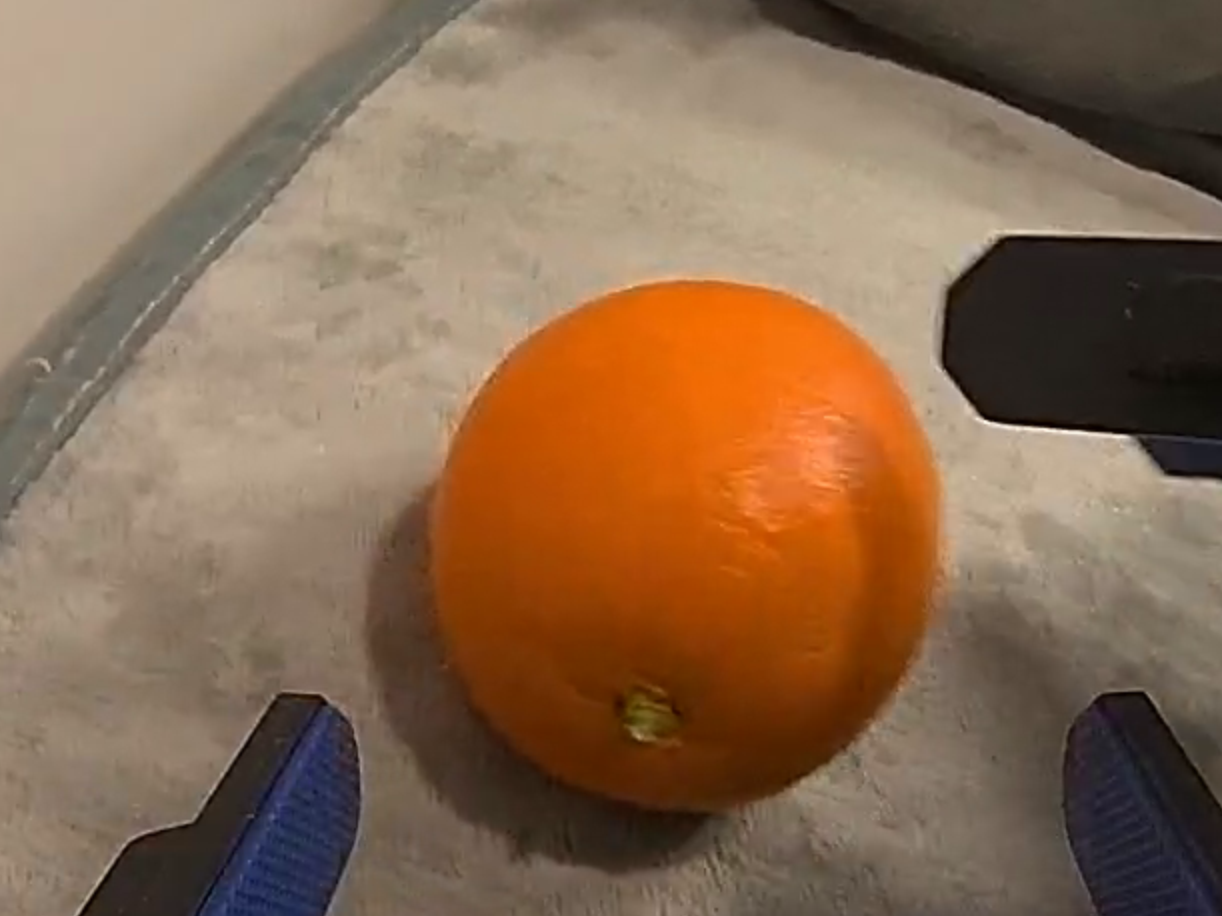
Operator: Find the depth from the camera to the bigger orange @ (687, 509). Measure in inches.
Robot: 5.0
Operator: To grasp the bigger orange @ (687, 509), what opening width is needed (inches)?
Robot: 2.3
